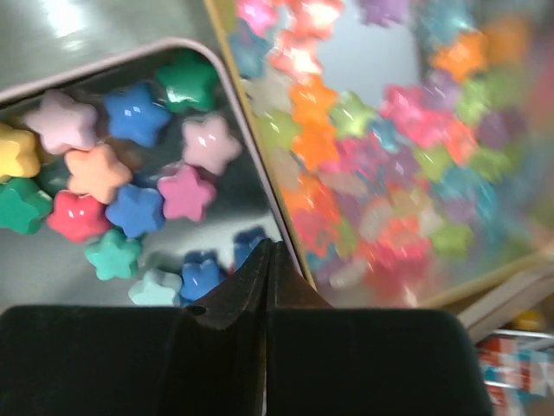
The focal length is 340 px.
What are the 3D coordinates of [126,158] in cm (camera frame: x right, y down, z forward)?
(-6.6, -2.0, 14.3)

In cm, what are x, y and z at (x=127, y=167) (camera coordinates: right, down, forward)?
(-6.6, -1.6, 14.3)

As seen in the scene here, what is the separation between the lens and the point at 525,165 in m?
0.178

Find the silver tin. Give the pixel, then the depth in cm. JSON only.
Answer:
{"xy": [238, 204], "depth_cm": 16.0}

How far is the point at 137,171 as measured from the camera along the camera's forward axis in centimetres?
14.6

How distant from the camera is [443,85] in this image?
156mm

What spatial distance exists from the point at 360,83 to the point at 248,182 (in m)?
0.066

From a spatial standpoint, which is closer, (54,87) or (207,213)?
(54,87)

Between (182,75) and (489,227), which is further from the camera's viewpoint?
(489,227)

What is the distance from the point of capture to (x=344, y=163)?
159 millimetres

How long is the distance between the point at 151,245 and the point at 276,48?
10.5 centimetres

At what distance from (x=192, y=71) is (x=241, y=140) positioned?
0.034 metres

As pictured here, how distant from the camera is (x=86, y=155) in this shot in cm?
13.3

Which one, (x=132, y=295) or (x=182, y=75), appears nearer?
(x=182, y=75)

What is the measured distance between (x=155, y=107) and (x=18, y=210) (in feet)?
0.225

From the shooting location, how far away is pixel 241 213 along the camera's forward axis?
163mm

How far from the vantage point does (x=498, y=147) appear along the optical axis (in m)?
0.172

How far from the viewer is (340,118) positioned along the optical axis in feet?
0.499
